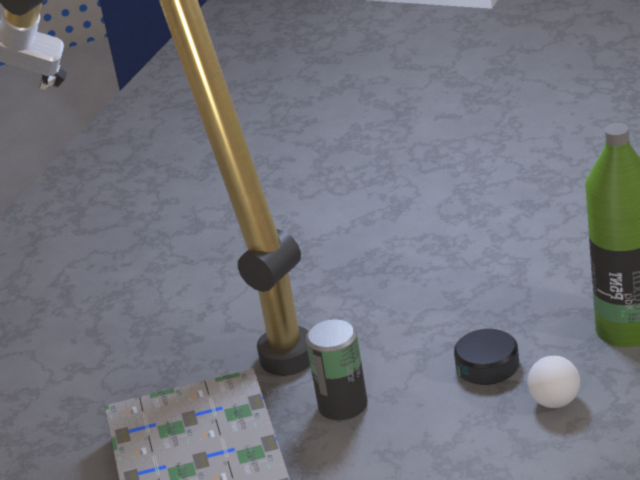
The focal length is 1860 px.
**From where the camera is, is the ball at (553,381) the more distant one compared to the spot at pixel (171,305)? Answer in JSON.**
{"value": false}

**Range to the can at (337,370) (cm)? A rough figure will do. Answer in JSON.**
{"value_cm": 237}

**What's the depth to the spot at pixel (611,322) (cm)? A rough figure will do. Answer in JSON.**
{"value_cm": 245}

